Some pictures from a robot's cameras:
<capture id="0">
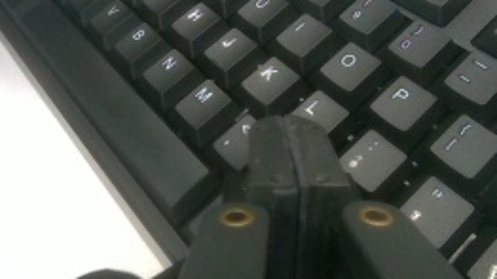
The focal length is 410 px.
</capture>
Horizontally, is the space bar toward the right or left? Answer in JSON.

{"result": "left"}

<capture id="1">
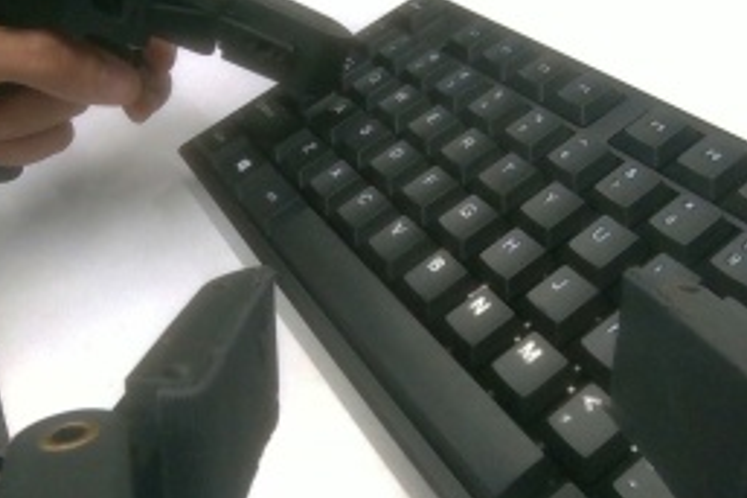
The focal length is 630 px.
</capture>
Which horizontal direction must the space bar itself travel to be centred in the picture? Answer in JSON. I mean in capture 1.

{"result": "left"}

